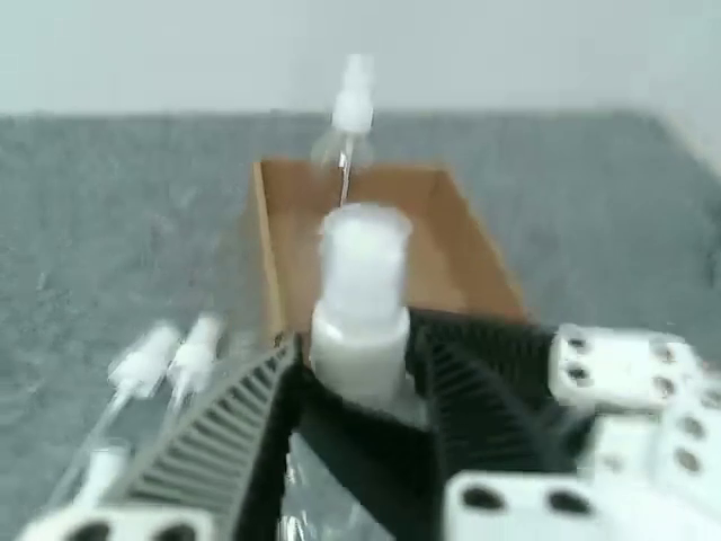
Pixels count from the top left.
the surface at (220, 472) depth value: 84 millimetres.
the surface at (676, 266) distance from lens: 537 millimetres.
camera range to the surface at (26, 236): 411 millimetres.
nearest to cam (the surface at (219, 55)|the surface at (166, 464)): The surface at (166, 464).
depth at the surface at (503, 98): 699 millimetres.
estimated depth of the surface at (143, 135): 526 millimetres.
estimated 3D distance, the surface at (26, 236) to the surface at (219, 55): 268 millimetres.
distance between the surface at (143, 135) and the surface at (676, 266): 572 millimetres.
